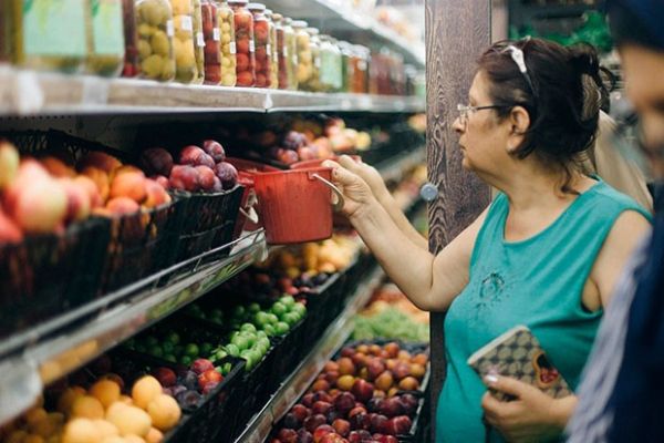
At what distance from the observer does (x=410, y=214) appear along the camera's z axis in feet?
22.8

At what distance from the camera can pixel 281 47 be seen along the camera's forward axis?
3064mm

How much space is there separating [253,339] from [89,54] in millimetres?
1284

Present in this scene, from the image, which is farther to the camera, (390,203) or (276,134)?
(276,134)

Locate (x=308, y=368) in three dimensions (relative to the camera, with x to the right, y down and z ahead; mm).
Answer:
(-87, 539, 3188)

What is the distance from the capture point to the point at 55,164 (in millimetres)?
1579

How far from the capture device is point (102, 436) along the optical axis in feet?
5.52

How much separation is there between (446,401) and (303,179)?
2.35 feet

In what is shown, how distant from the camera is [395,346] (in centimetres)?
396

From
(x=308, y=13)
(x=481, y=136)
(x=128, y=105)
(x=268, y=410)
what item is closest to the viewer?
(x=128, y=105)

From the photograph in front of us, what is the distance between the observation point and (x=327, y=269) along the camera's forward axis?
3639mm

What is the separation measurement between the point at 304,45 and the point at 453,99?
82cm

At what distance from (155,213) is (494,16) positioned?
2.53m

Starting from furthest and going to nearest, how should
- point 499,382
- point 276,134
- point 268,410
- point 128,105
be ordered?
point 276,134 → point 268,410 → point 499,382 → point 128,105

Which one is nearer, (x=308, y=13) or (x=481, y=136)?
(x=481, y=136)

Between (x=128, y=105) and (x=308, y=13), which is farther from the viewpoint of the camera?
(x=308, y=13)

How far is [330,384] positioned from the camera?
346 cm

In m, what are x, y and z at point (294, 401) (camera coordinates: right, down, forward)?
(-0.13, 0.65, 3.13)

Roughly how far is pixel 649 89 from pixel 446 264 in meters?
1.37

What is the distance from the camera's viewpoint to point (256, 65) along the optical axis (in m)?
2.78

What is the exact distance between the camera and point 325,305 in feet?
11.2

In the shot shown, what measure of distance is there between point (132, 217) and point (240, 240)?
789mm

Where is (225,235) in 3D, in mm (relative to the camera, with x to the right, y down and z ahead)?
(-269, 35, 2188)
